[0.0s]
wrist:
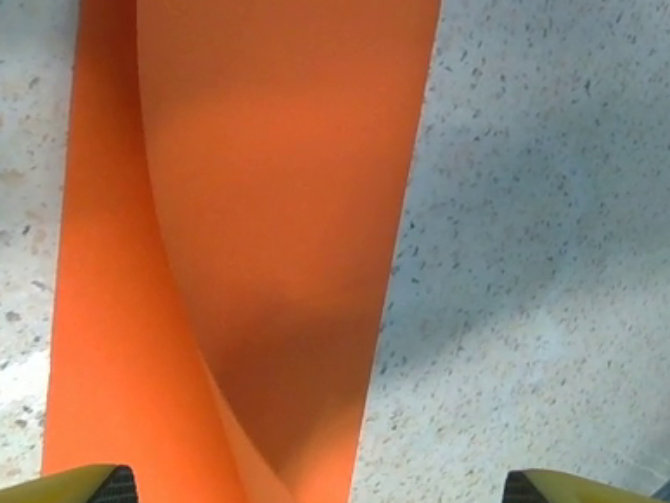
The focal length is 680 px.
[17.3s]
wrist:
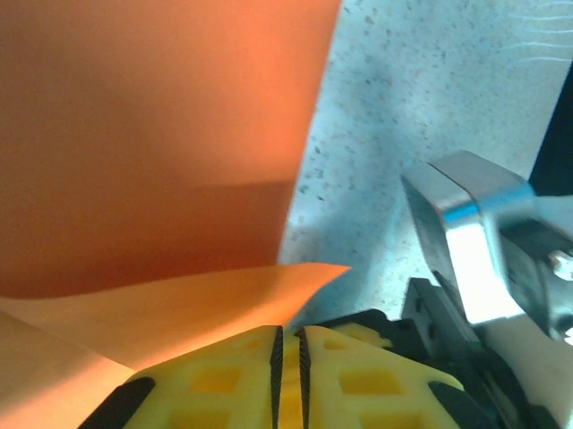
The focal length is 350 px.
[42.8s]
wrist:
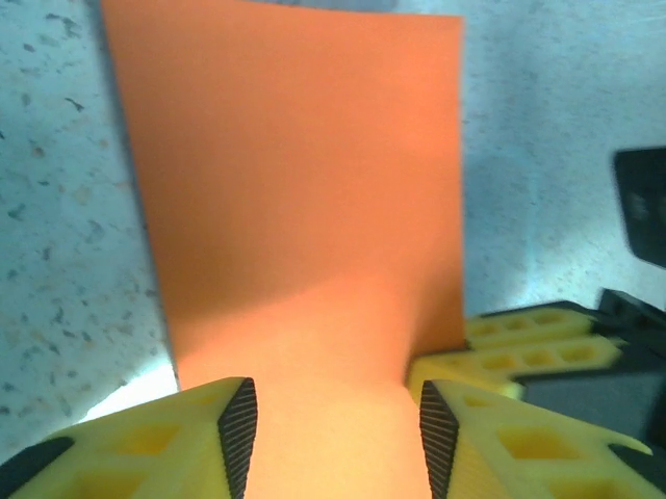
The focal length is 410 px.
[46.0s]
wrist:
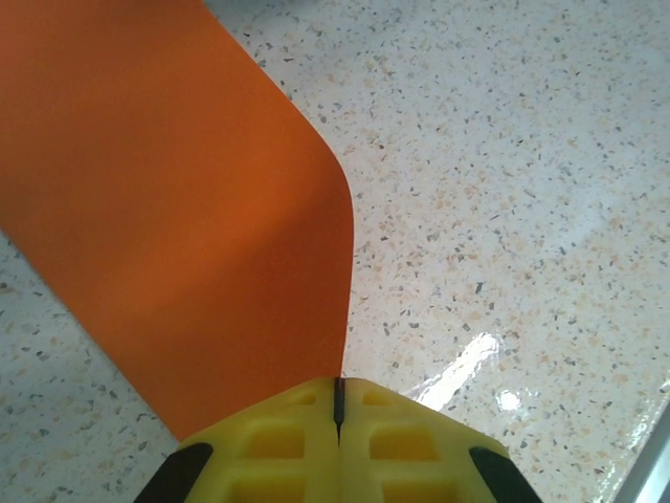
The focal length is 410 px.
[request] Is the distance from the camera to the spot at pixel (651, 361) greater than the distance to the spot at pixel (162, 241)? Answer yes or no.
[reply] yes
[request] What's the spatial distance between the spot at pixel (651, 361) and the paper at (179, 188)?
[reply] 21.6 cm
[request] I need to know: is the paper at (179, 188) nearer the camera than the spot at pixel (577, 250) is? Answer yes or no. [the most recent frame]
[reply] yes
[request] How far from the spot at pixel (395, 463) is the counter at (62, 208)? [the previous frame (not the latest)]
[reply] 13.9 cm
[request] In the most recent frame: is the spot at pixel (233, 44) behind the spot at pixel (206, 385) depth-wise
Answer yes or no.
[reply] yes
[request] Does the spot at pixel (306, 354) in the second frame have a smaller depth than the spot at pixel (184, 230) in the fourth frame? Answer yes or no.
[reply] yes
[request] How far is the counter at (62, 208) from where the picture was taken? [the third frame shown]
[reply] 8.7 cm
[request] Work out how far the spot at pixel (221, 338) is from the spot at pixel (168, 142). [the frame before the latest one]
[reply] 5.3 cm
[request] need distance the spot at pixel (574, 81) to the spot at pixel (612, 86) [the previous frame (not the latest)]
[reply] 6.9 cm
